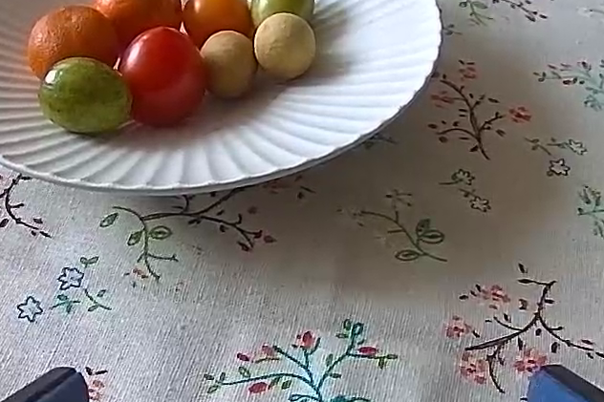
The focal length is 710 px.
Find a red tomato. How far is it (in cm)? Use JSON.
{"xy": [162, 63], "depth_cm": 25.3}
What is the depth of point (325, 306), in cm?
22.7
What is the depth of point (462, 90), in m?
0.308
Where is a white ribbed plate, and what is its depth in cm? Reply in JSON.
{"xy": [361, 95], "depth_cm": 25.6}
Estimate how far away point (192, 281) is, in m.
0.230
